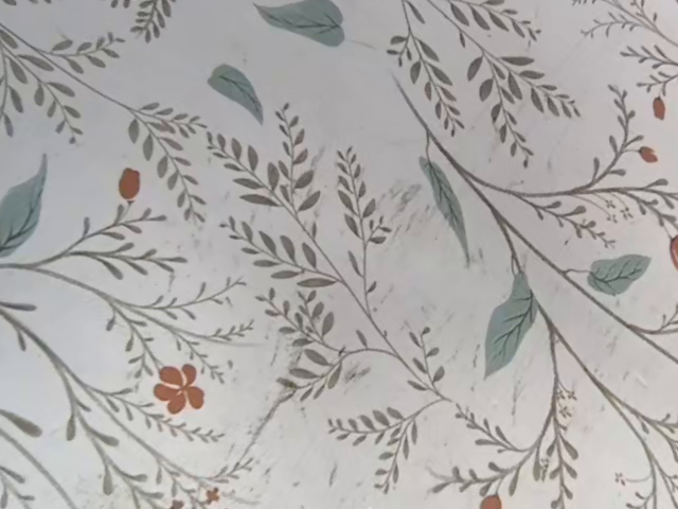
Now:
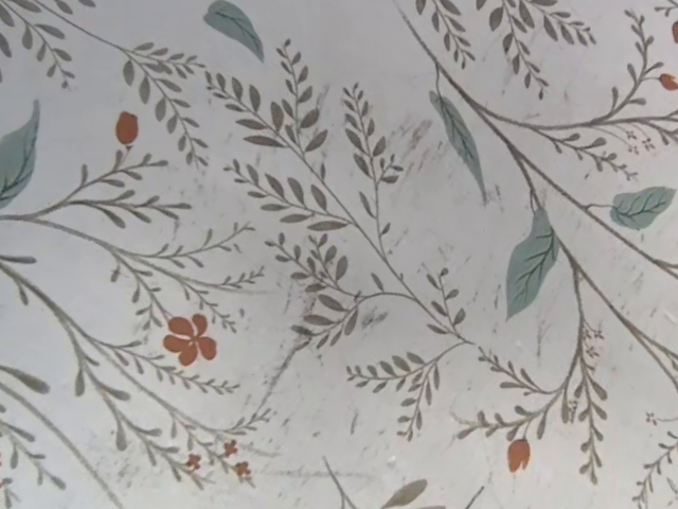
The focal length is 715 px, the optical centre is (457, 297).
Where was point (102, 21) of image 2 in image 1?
[111, 81]
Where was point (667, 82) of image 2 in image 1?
[647, 154]
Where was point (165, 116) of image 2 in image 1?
[167, 173]
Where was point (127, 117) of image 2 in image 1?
[130, 173]
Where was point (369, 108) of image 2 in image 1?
[361, 171]
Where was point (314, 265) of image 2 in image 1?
[301, 320]
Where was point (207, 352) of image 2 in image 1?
[194, 401]
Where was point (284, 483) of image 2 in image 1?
out of view
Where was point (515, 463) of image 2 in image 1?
out of view
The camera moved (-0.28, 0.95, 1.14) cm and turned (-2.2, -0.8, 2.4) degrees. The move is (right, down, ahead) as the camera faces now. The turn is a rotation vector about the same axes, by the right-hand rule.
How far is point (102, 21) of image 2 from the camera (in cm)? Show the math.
Match in image 1: (111, 81)
Lens distortion: small, but non-square pixels can throw off triangulation
Depth ≈ 22.2 cm
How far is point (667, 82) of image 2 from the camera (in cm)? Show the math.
Match in image 1: (647, 154)
Lens distortion: small, but non-square pixels can throw off triangulation
Depth ≈ 28.9 cm
